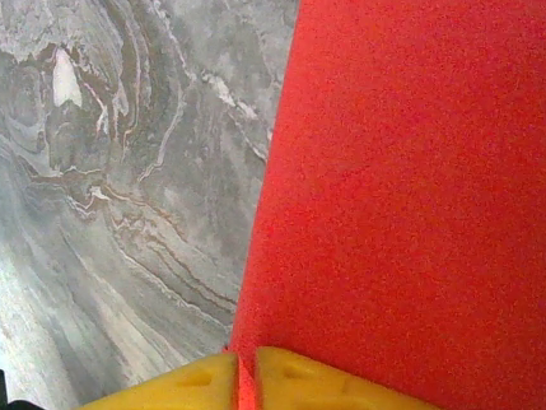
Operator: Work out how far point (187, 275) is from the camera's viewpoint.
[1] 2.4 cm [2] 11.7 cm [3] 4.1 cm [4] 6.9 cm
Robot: 2
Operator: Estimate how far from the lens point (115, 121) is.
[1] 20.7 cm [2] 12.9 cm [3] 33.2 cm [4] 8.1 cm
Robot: 2
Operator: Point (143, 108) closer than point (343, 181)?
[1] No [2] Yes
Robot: 1
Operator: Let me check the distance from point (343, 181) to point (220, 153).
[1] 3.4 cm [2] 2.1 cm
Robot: 1
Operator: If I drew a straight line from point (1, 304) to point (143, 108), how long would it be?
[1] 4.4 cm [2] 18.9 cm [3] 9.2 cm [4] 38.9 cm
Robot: 2
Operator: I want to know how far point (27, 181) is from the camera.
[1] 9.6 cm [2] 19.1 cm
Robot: 2
